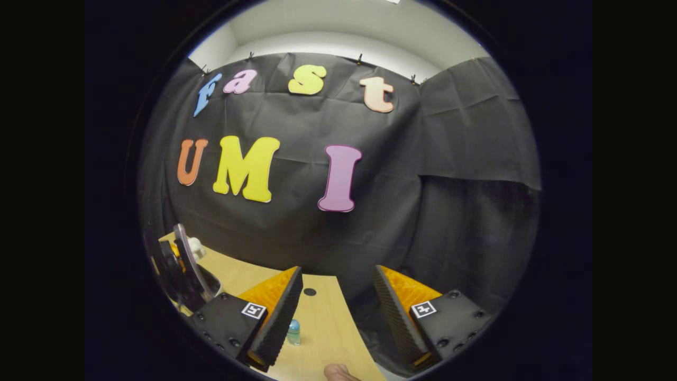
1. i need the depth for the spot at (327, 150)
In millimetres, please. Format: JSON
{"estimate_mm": 715}
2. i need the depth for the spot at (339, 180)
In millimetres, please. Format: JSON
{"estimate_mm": 741}
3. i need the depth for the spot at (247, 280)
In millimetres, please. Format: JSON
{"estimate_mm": 641}
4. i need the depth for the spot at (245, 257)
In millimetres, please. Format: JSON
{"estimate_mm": 782}
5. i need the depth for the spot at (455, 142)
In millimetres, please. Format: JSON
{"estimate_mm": 632}
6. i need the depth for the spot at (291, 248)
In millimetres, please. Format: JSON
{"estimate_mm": 777}
